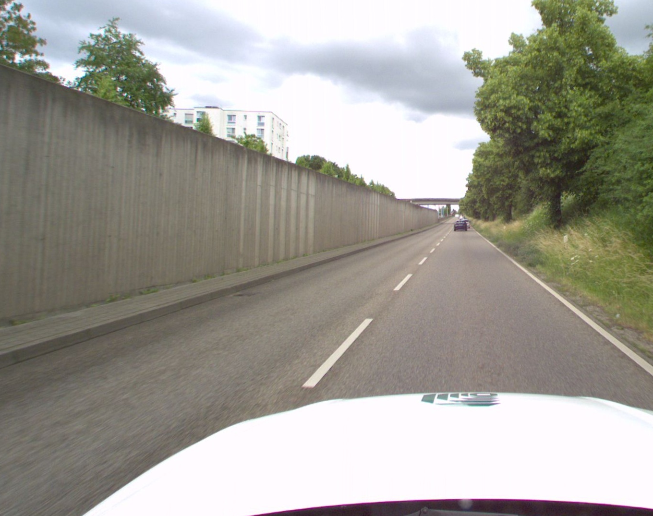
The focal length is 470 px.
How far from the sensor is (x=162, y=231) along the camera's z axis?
1045 centimetres

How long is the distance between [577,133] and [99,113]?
14.3 meters

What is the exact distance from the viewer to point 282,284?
12.2m

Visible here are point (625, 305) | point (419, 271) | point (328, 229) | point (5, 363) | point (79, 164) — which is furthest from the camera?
point (328, 229)

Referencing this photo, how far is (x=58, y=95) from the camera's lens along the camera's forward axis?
787 cm

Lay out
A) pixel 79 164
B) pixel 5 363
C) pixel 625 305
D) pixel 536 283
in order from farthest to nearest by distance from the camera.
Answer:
1. pixel 536 283
2. pixel 79 164
3. pixel 625 305
4. pixel 5 363

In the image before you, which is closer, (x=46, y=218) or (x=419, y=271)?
(x=46, y=218)

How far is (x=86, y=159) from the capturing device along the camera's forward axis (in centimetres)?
853

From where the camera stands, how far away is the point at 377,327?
700 cm

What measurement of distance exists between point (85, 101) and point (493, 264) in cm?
1166

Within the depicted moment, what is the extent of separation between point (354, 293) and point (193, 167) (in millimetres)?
4511

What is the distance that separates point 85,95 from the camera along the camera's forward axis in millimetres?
8369

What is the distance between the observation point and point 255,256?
1450cm

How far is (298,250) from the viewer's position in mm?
17861

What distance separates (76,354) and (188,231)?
496cm

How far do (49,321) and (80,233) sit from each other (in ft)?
4.64

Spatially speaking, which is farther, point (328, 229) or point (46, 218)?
point (328, 229)

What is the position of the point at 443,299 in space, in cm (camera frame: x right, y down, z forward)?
(228, 81, 875)

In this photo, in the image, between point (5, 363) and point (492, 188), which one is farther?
point (492, 188)

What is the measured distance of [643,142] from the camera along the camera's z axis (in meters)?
10.2

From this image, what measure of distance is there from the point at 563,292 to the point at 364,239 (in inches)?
798

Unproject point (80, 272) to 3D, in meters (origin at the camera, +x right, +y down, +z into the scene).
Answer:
(-3.59, 0.17, 8.58)

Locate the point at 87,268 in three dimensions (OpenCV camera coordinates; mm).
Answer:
(-3547, 110, 8693)
